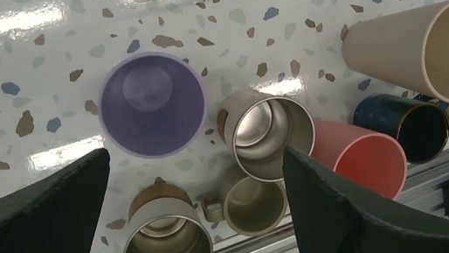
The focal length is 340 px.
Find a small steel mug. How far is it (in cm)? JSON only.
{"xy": [253, 206], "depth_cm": 37.6}
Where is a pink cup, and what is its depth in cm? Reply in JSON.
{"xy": [365, 156], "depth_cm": 34.5}
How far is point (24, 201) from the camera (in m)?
0.088
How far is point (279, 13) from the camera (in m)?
0.367
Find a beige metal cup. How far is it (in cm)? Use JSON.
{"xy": [168, 249], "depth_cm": 34.9}
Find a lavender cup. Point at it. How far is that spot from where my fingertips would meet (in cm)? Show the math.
Where the fingertips would meet: at (196, 152), depth: about 14.8 cm
Lavender cup: at (152, 103), depth: about 34.7 cm
Forward = object depth - fingertip depth = 34.7 - 14.8 = 19.9 cm
Right of the fingertips: about -5.6 cm
Down from the fingertips: about -1.6 cm
Straight-line distance = sqrt(forward^2 + right^2 + down^2) = sqrt(19.9^2 + (-5.6)^2 + (-1.6)^2) = 20.7 cm
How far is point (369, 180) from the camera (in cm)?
33.7
